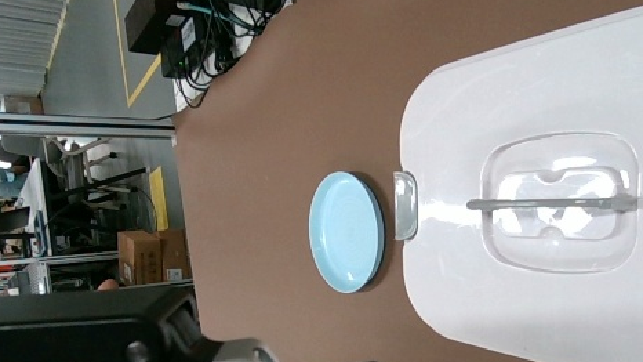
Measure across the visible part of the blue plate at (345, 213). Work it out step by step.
Physical size ≈ 17.7 cm
Edge pixels: (346, 173), (346, 292)
Apparent size = 292 − 173 = 119 px
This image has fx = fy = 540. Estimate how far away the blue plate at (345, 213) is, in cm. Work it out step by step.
Distance = focal length × physical size / apparent size = 540 × 17.7 / 119 = 80.3 cm
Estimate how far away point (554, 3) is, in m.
0.522
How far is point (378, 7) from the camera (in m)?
0.720
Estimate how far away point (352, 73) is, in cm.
77.8
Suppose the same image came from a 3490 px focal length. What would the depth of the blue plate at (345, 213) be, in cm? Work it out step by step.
Distance = focal length × physical size / apparent size = 3490 × 17.7 / 119 = 519.1 cm
